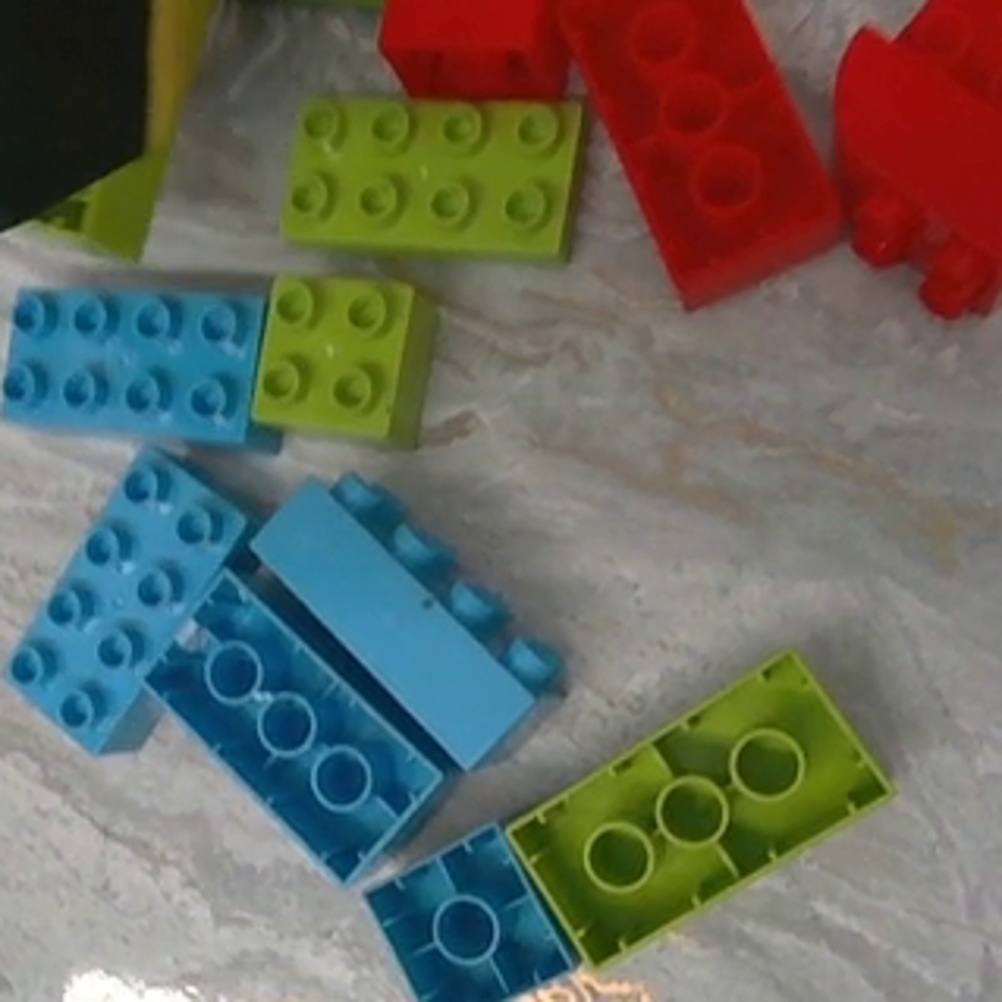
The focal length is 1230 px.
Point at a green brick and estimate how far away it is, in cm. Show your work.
Pixel: (767, 771)
Edge pixels: (553, 904), (843, 721)
Span in pixels = √((843 - 553)² + (904 - 721)²) = 343 px
Physical span ≈ 6.4 cm
Depth = focal length × physical span / span in pixels = 1230 × 6.4 / 343 = 23.0 cm
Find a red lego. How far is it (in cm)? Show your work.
Pixel: (739, 199)
Edge pixels: (620, 156), (781, 78)
Span in pixels = √((781 - 620)² + (156 - 78)²) = 179 px
Physical span ≈ 3.2 cm
Depth = focal length × physical span / span in pixels = 1230 × 3.2 / 179 = 22.0 cm
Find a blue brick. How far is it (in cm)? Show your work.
Pixel: (381, 585)
Edge pixels: (294, 497), (521, 723)
Span in pixels = √((521 - 294)² + (723 - 497)²) = 320 px
Physical span ≈ 6.3 cm
Depth = focal length × physical span / span in pixels = 1230 × 6.3 / 320 = 24.2 cm
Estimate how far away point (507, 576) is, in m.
0.260
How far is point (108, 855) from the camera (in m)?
0.289
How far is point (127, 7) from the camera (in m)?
0.190
